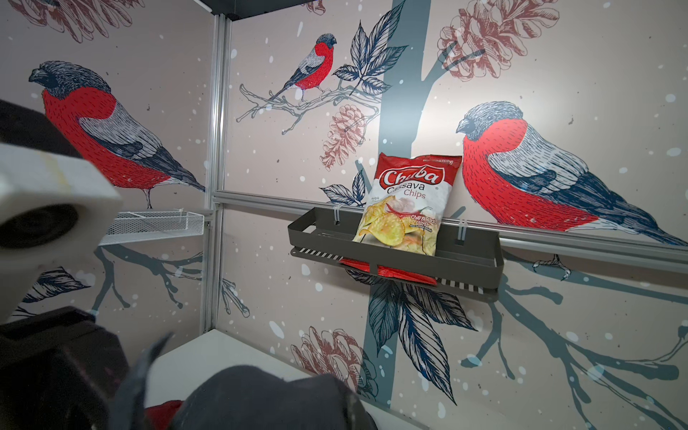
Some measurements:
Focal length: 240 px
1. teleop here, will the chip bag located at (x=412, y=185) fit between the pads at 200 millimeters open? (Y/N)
Y.
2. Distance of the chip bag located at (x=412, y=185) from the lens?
48.6 centimeters or so.
